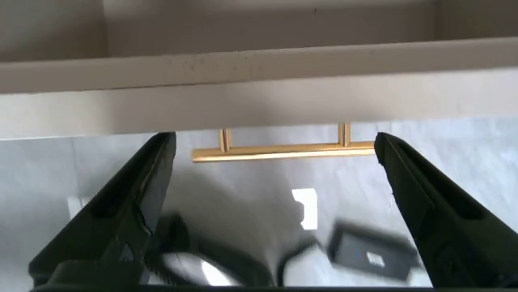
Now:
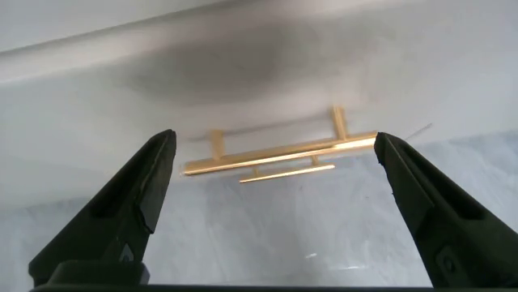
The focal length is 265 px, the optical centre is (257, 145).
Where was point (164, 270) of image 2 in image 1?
[134, 145]
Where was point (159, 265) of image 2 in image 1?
[128, 140]
